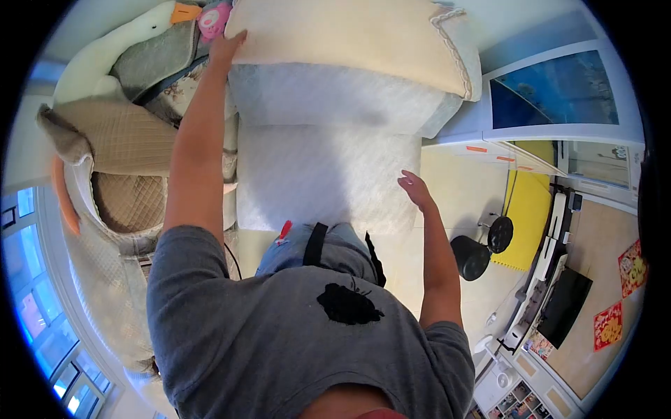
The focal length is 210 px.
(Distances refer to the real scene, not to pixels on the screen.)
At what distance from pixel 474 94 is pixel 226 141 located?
1021mm

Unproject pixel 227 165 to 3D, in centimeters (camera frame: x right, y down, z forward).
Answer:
(-45.9, -20.3, 88.8)

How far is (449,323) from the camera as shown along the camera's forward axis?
278mm

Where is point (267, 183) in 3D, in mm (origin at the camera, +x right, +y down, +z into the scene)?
(-269, -117, 921)

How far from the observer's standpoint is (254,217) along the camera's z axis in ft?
3.192

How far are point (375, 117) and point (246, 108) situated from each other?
509 mm

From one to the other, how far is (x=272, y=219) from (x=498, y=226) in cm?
167.1

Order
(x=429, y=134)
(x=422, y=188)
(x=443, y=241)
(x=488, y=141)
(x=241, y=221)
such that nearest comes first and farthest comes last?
(x=443, y=241)
(x=422, y=188)
(x=488, y=141)
(x=429, y=134)
(x=241, y=221)

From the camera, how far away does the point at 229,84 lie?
61.6 centimetres

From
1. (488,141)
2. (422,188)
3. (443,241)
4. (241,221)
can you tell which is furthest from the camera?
(241,221)

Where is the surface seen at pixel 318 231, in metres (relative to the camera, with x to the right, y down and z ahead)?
(-0.024, 0.052, 0.525)

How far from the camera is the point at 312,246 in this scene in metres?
0.444

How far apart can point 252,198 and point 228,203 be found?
0.125 metres

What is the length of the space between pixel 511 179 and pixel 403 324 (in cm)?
193.3

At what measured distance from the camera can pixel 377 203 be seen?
0.981 metres

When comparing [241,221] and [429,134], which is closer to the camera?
[429,134]

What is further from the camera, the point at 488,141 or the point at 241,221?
the point at 241,221

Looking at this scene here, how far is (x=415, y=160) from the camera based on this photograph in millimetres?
981

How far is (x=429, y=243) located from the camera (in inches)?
18.96

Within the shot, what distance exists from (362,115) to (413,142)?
13.16 inches

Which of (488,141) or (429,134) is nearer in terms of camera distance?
(488,141)

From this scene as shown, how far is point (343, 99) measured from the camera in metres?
0.675

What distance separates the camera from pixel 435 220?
1.596ft
